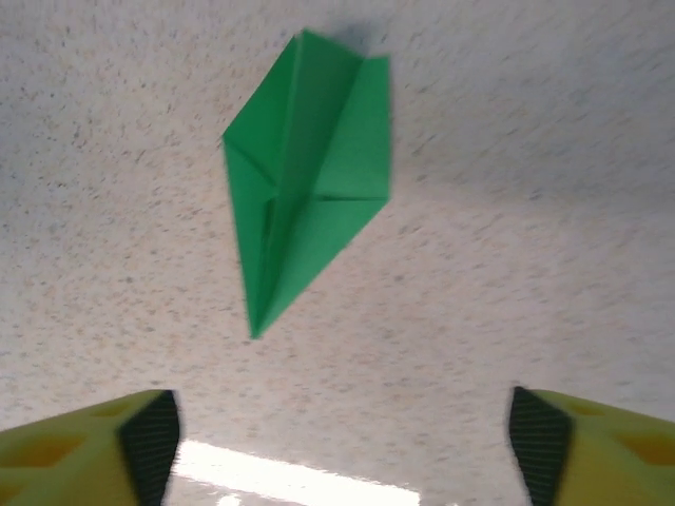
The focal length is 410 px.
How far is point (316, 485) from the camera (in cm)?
26.6
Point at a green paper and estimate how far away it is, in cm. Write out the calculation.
Pixel: (308, 144)
Opposite edges: (304, 31), (310, 281)
Size in the image = √((310 - 304)² + (281 - 31)²) = 250 px
Physical size ≈ 14.9 cm
Distance from the camera = focal length · physical size / size in the image = 410 · 14.9 / 250 = 24.4 cm
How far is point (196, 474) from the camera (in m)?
0.276
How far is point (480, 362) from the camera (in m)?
0.262
